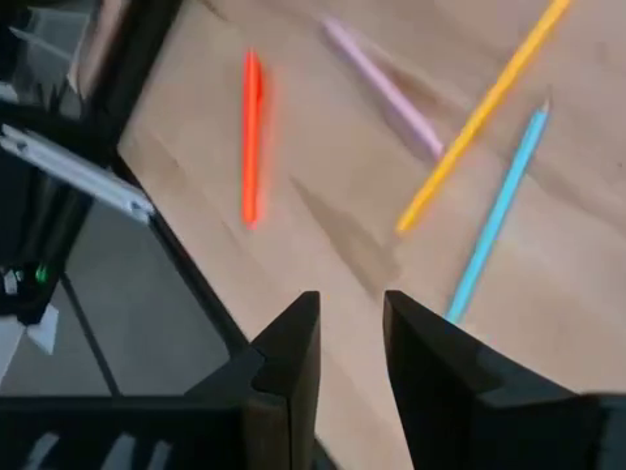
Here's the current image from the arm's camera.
How much distance lies between pixel [621, 125] and pixel [89, 174], point to point? [millimetres] Answer in JSON.
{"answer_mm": 432}
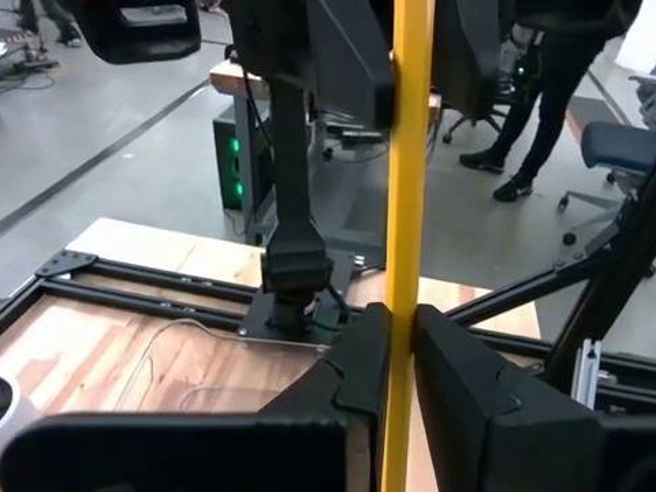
How much distance lies between pixel [64, 309] and pixel [38, 305], point to point? [millimetres] Answer in JSON.
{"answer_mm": 40}
